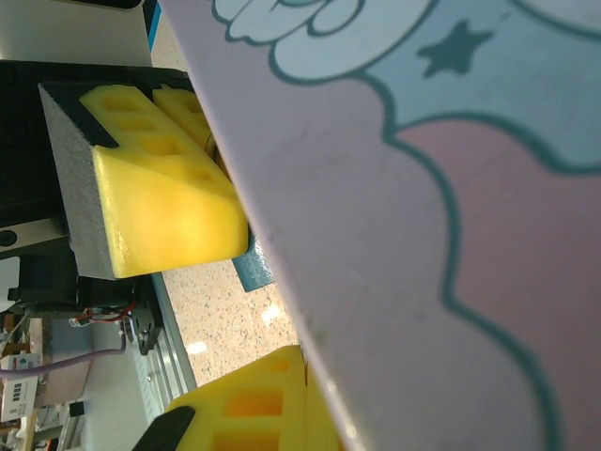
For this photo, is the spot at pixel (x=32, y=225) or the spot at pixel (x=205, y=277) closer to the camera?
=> spot at pixel (x=32, y=225)
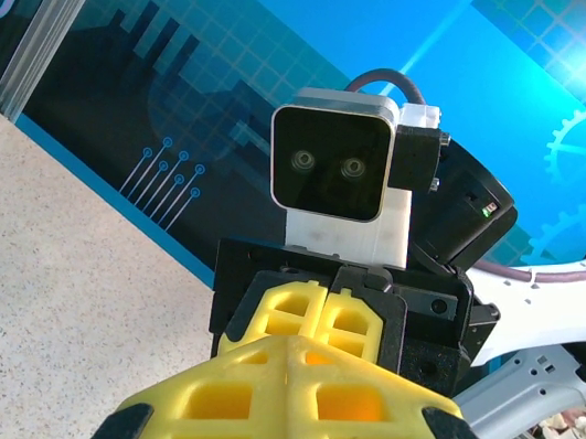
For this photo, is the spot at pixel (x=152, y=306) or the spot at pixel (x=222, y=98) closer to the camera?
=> spot at pixel (x=152, y=306)
